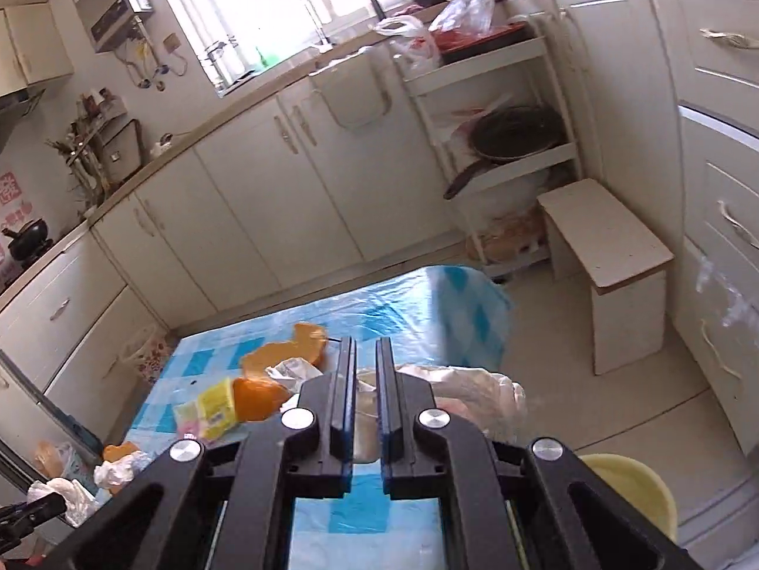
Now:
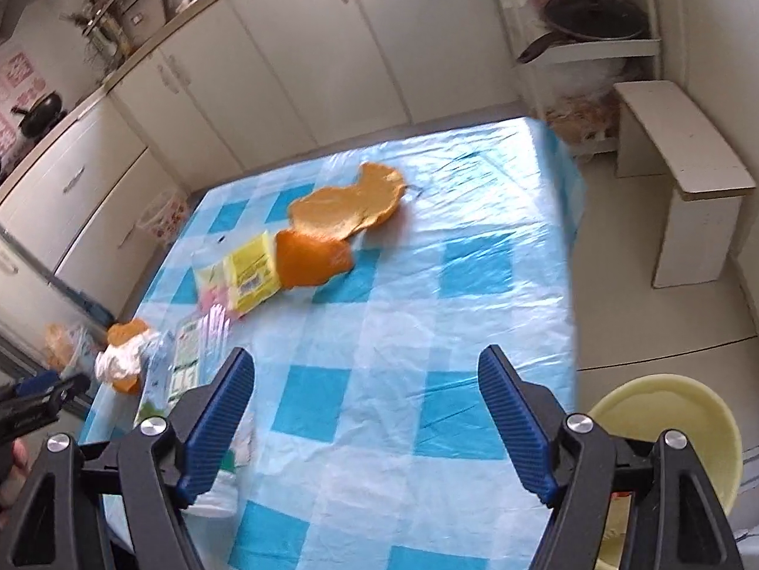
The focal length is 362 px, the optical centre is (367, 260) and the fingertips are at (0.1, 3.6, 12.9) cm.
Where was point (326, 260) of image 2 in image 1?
[269, 400]
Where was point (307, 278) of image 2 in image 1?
[256, 415]
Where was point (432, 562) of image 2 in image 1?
out of view
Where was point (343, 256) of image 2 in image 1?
[282, 397]
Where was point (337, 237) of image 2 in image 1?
[277, 382]
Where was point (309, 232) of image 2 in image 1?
[256, 380]
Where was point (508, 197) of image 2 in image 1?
[404, 342]
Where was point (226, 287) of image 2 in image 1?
[198, 420]
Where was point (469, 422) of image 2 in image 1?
[364, 509]
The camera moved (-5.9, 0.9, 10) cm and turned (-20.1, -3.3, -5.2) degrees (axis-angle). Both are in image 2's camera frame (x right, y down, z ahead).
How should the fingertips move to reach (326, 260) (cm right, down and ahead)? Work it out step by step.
Match in image 1: (269, 400)
Lens distortion: too large to triangulate
Estimated depth ≈ 30.4 cm
Right of the camera = (x - centre x) * depth / focal length = (326 - 367) * 30.4 / 362 = -3.4 cm
Down from the camera = (y - centre y) * depth / focal length = (260 - 260) * 30.4 / 362 = 0.0 cm
From the fingertips = (right, down, depth) - fingertips = (-3.4, 0.0, 30.4) - (0.1, 3.6, 12.9) = (-3.5, -3.6, 17.5) cm
Between the fingers? no
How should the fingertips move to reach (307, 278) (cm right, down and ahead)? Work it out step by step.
Match in image 1: (256, 415)
Lens distortion: too large to triangulate
Estimated depth ≈ 30.9 cm
Right of the camera = (x - centre x) * depth / focal length = (307 - 367) * 30.9 / 362 = -5.1 cm
Down from the camera = (y - centre y) * depth / focal length = (278 - 260) * 30.9 / 362 = 1.5 cm
From the fingertips = (right, down, depth) - fingertips = (-5.1, 1.5, 30.9) - (0.1, 3.6, 12.9) = (-5.2, -2.1, 18.0) cm
Between the fingers? no
